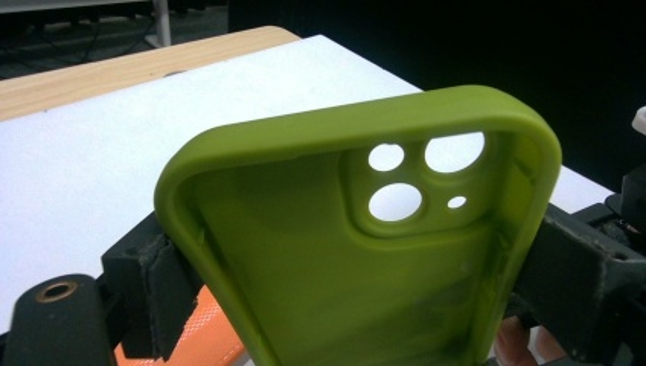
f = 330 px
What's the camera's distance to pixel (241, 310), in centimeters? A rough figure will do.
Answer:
around 8 centimeters
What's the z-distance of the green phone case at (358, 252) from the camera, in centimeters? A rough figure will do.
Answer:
around 8 centimeters
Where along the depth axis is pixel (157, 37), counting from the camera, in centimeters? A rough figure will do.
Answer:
around 162 centimeters
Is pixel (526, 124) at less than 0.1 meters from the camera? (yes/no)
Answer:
yes
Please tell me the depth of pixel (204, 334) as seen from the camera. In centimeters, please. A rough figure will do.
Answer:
around 19 centimeters
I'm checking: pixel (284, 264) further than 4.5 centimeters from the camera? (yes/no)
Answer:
yes
